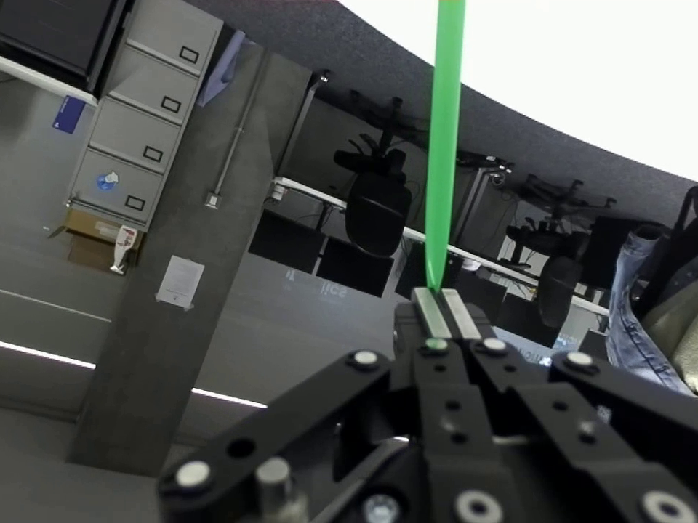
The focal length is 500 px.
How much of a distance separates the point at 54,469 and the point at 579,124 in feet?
11.246

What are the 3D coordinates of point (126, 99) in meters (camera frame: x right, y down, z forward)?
(-1.242, -0.906, 2.756)

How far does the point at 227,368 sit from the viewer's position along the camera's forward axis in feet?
12.802

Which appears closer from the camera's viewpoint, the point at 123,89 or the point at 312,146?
the point at 123,89

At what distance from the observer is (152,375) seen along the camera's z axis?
3.176 m

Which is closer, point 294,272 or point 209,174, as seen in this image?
point 209,174

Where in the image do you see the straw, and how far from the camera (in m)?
(445, 131), 0.159 m

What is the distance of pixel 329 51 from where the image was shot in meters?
2.788

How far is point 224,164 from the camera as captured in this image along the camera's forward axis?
3.063m

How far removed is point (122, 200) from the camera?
111.73 inches

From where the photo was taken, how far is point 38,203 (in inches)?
126.29

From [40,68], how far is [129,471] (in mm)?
2481

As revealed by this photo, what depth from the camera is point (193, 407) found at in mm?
3854

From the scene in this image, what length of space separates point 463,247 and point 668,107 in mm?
3753

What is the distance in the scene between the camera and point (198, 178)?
3.042 metres

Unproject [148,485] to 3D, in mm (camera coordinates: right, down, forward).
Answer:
(-1289, 1445, 3180)

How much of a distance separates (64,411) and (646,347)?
3652 millimetres

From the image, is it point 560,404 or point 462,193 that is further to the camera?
point 462,193
